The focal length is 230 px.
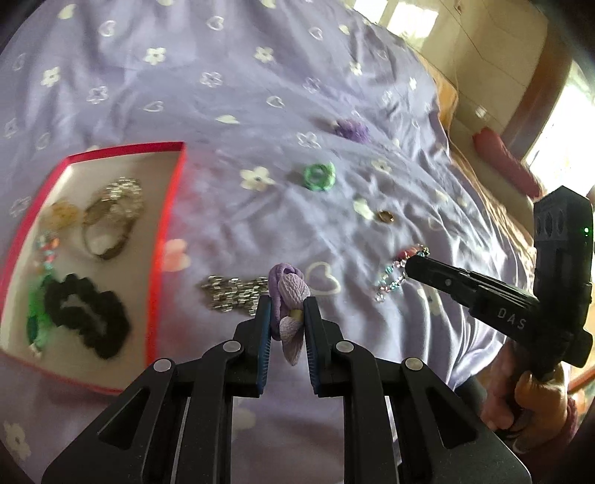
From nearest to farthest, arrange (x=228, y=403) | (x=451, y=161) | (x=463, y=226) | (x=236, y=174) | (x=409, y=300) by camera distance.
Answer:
1. (x=228, y=403)
2. (x=409, y=300)
3. (x=236, y=174)
4. (x=463, y=226)
5. (x=451, y=161)

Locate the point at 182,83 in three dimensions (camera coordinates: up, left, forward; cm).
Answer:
(32.3, 21.0, 34.0)

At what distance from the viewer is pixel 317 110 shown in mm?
450

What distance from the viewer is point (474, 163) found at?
809mm

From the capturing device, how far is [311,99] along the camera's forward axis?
1.521 feet

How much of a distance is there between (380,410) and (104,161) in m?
0.384

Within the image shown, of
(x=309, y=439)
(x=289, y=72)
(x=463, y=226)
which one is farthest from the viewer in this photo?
(x=289, y=72)

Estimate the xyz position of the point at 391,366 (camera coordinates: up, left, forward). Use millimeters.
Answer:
(-44, -38, 70)

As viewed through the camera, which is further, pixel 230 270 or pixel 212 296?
pixel 230 270

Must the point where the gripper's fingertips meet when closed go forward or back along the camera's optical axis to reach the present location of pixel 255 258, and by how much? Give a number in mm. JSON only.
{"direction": "forward", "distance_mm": 83}

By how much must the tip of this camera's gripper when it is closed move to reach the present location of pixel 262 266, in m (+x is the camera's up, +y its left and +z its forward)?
(0.015, 0.022, 0.080)

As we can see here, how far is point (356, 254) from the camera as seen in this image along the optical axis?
9.74 inches

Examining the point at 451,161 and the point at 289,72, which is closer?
the point at 289,72

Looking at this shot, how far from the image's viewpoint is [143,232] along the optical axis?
19.8 centimetres

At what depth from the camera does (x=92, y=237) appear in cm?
17.8

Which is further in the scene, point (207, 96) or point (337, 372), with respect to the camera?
point (207, 96)

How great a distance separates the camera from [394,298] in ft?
0.706

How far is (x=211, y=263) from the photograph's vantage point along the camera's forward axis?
0.200 m

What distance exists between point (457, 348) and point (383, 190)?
258 millimetres

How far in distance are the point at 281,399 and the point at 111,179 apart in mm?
313

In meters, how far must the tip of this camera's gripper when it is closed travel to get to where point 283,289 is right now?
0.016

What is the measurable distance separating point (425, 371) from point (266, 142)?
341 millimetres

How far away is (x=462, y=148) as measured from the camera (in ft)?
2.753

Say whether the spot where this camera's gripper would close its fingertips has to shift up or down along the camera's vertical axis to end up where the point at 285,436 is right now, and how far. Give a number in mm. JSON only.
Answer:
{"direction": "down", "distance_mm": 86}

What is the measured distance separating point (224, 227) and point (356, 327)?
159 mm

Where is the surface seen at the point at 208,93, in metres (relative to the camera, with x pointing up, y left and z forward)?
(0.298, 0.155, 0.362)

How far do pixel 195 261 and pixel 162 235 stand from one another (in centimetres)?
3.9
